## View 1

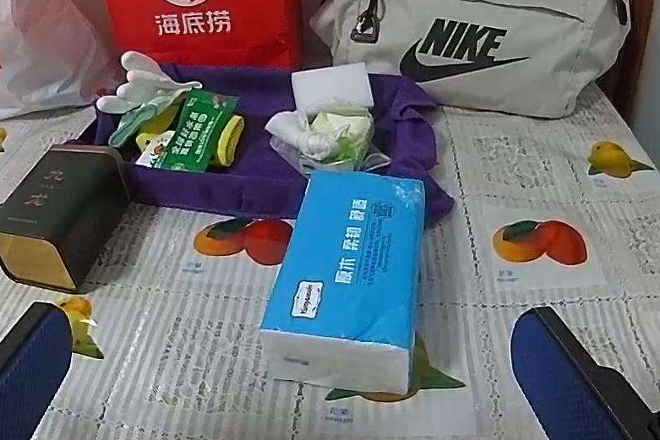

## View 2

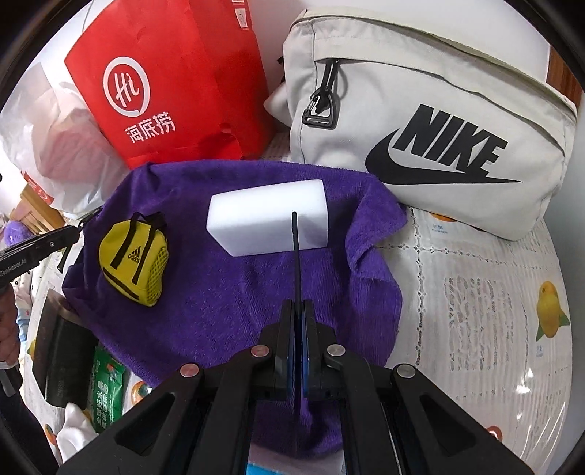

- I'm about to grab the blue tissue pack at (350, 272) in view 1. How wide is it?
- 0.089 meters or so.
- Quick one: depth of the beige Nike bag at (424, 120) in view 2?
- Roughly 0.127 meters from the viewpoint.
